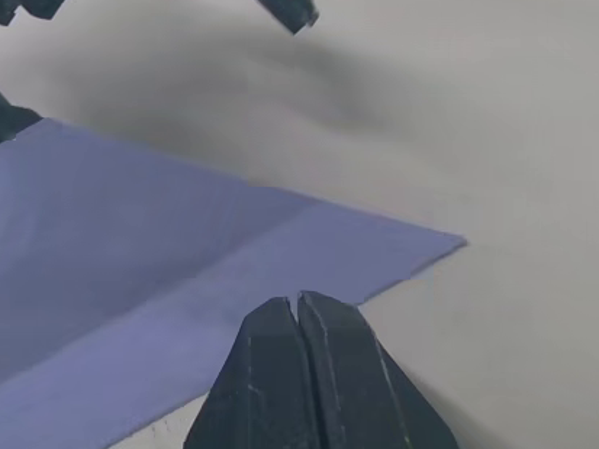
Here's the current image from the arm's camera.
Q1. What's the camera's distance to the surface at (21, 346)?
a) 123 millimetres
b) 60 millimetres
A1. a)

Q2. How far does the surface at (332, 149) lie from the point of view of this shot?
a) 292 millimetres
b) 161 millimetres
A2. b)

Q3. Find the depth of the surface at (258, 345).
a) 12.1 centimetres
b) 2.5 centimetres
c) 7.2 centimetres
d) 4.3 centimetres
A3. c)

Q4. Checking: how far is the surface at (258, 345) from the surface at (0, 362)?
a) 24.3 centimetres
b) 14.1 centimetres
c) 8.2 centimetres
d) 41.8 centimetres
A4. c)

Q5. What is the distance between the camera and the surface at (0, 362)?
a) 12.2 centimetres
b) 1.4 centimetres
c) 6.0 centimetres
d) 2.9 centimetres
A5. a)

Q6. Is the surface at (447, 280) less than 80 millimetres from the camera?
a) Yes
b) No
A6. b)

